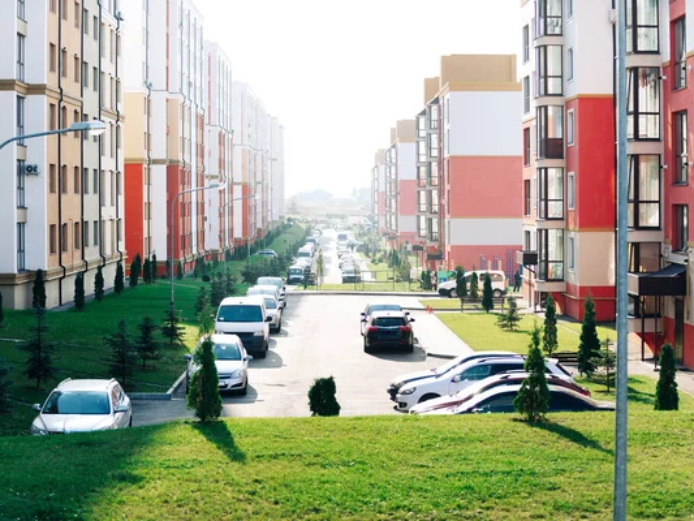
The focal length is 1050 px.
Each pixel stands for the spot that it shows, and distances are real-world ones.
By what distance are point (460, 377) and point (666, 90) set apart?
1334 cm

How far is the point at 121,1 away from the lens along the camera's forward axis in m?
66.2

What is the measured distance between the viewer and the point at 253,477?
48.3 feet

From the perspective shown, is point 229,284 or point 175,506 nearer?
point 175,506

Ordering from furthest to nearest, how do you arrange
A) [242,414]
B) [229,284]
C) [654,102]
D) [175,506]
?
[229,284] > [654,102] > [242,414] > [175,506]

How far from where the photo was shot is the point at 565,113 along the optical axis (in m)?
44.1

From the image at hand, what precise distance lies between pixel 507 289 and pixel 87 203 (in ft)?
78.2

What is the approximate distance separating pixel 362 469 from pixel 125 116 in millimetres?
54748

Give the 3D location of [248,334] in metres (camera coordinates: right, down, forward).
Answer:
(-3.25, 2.41, 34.50)

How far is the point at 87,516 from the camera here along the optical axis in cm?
1319

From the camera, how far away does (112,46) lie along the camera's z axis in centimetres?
5581

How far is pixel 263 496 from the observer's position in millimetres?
14106

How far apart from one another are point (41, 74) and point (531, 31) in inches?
882

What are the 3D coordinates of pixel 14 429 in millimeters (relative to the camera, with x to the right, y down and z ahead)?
(-6909, 3509, 21835)

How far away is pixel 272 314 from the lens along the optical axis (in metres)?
42.3

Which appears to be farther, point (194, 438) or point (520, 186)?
point (520, 186)

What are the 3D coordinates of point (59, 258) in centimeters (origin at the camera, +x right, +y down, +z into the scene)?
(-1239, -8, 4518)

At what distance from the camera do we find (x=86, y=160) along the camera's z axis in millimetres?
50340

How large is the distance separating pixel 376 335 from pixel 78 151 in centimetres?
2008

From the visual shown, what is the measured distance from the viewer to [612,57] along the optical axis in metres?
41.0

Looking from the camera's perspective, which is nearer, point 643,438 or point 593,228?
point 643,438

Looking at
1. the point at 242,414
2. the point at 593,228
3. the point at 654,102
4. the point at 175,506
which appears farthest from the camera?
the point at 593,228

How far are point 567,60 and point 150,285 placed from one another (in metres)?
27.3
